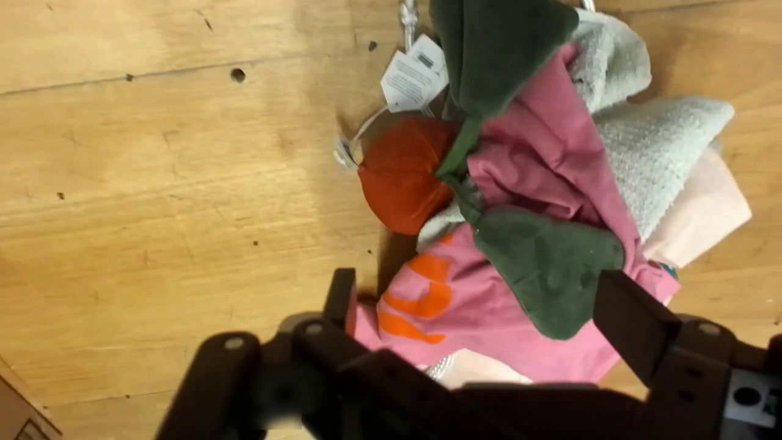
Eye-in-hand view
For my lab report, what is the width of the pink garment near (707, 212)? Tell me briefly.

6.3 cm or so.

